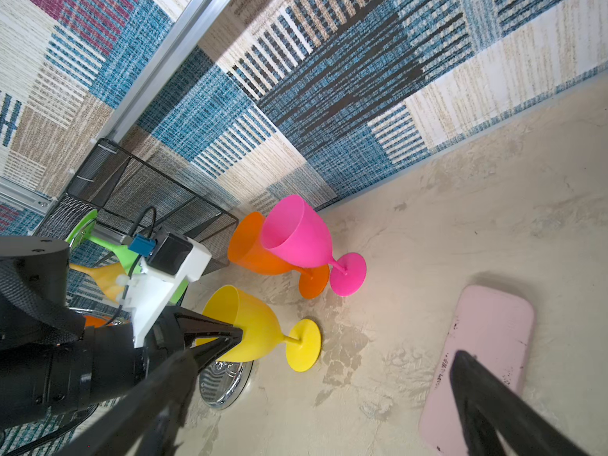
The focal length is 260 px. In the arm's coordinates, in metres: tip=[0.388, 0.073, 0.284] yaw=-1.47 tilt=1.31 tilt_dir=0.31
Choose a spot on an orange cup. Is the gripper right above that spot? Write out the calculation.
Orange cup: at (313, 285)
Spot straight below the gripper: (498, 448)
Offset right in the image ~ -0.221 m
Offset up in the image ~ 0.235 m
Image right, in the arm's axes = (cos(yaw), sin(yaw)) = (cos(-1.47), sin(-1.47)) = (0.101, -0.995)
Image up, in the arm's axes = (-sin(yaw), cos(yaw)) = (0.995, 0.101)
Move = offset right * image right + offset up * image up = -0.221 * (0.101, -0.995) + 0.235 * (0.995, 0.101) = (0.212, 0.244) m
Goal = tip + move = (0.388, 0.073) + (0.212, 0.244) = (0.600, 0.317) m
Distance to move = sqrt(0.212**2 + 0.244**2) = 0.323 m
Lined up (within 0.02 m)? 0.323 >= 0.02, so no
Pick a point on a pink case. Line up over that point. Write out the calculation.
Pink case: at (495, 318)
Spot straight below the gripper: (498, 448)
Offset right in the image ~ 0.045 m
Offset up in the image ~ 0.094 m
Image right, in the arm's axes = (cos(yaw), sin(yaw)) = (cos(-1.47), sin(-1.47)) = (0.101, -0.995)
Image up, in the arm's axes = (-sin(yaw), cos(yaw)) = (0.995, 0.101)
Move = offset right * image right + offset up * image up = 0.045 * (0.101, -0.995) + 0.094 * (0.995, 0.101) = (0.098, -0.035) m
Goal = tip + move = (0.388, 0.073) + (0.098, -0.035) = (0.486, 0.038) m
Distance to move = sqrt(0.098**2 + (-0.035)**2) = 0.104 m
Lined up already (within 0.02 m)? 0.104 >= 0.02, so no
